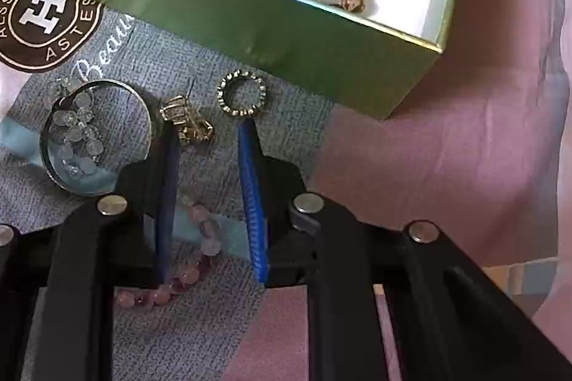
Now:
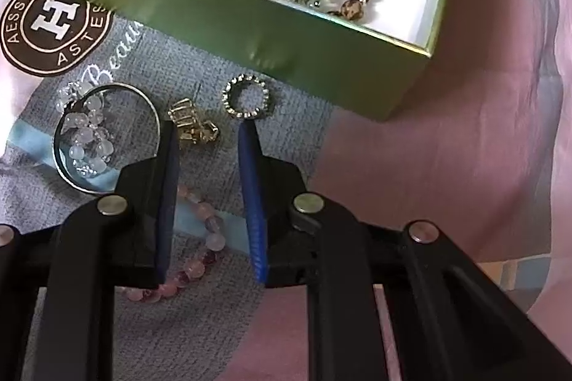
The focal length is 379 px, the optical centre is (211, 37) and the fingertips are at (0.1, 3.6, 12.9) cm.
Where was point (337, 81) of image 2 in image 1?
[338, 77]
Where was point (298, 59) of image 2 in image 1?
[297, 54]
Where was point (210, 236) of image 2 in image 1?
[205, 241]
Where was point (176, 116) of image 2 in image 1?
[169, 114]
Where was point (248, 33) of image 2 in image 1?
[244, 26]
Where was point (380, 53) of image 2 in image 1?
[384, 48]
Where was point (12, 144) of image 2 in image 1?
out of view
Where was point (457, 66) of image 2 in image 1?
[462, 62]
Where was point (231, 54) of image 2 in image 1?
[226, 48]
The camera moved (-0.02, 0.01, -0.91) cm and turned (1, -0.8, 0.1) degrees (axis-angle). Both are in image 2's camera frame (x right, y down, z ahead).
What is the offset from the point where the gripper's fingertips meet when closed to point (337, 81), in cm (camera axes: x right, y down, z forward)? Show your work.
Same point in image 1: (338, 77)
Lens distortion: small
Corrected for the turn = (338, 77) rotated by (-1, 0.8, -0.1) degrees = (344, 84)
Disparity in x = 344 − 337 = 7 px, too small to triangulate
Depth ≈ 14.7 cm
Right of the camera ≈ 5.1 cm
Down from the camera ≈ 1.8 cm
From the fingertips = (right, down, depth) − fingertips = (5.1, 1.8, 14.7) − (0.1, 3.6, 12.9) = (5.0, -1.8, 1.8) cm
Is that point where the fingertips would close? no
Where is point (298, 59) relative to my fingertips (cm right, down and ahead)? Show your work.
Same point in image 1: (297, 54)
Lens distortion: small
Corrected for the turn = (297, 54) rotated by (-1, 0.8, -0.1) degrees = (303, 61)
Disparity in x = 303 − 298 = 5 px, too small to triangulate
Depth ≈ 14.8 cm
Right of the camera = (x − centre x) × depth / focal length = (298 − 211) × 14.8 / 379 = 3.4 cm
Down from the camera = (y − centre y) × depth / focal length = (59 − 37) × 14.8 / 379 = 0.9 cm
From the fingertips = (right, down, depth) − fingertips = (3.4, 0.9, 14.8) − (0.1, 3.6, 12.9) = (3.3, -2.7, 1.9) cm
Is that point where the fingertips would close? no
